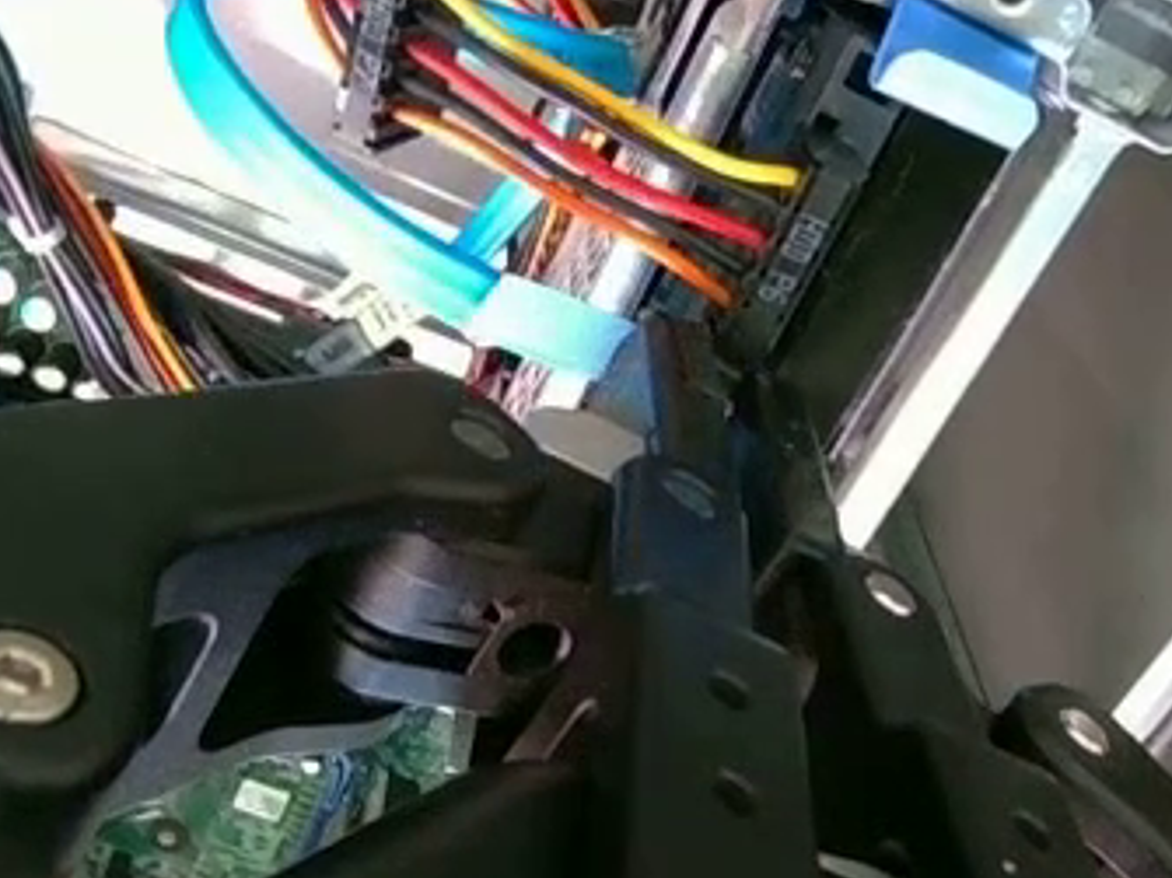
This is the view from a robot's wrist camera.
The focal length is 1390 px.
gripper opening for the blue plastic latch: 1.1 cm
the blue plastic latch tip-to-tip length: 1.6 cm
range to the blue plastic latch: 13.4 cm
